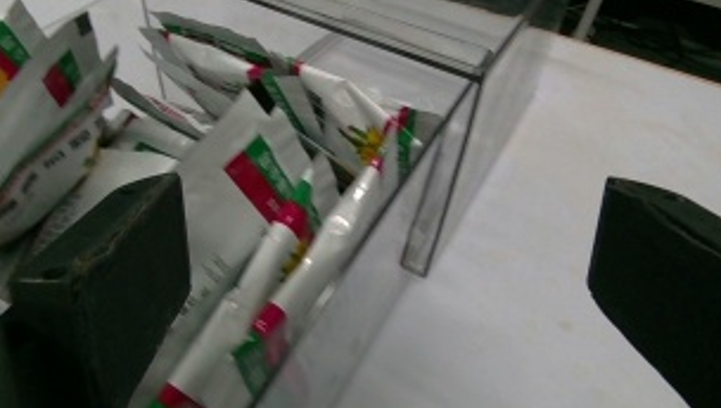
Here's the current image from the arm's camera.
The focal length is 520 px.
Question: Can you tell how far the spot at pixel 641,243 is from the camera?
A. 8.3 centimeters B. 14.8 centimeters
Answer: A

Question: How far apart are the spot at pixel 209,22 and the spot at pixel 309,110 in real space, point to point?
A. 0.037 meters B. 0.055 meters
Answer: B

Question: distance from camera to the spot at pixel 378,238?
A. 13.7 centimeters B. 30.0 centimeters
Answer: A

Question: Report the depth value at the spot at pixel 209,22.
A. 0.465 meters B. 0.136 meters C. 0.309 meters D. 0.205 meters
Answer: D

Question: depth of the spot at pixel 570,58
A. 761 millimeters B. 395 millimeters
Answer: B

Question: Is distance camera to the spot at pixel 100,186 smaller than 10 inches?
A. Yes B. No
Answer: A

